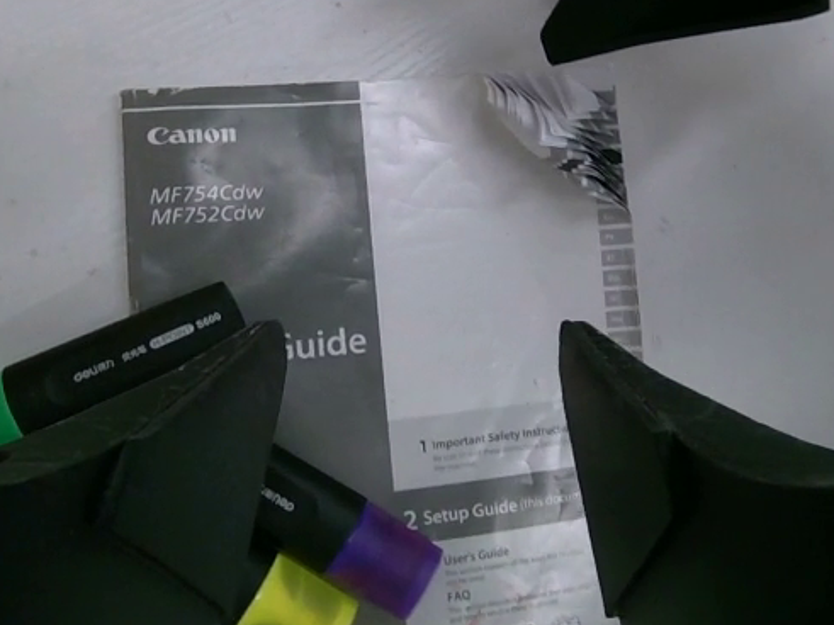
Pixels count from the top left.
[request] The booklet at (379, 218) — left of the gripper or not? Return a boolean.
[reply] True
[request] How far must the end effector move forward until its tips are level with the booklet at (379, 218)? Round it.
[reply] The remaining forward travel before the fingers are even with the booklet at (379, 218) is 0.10 metres.
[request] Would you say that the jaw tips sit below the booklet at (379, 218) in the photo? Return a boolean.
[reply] True.
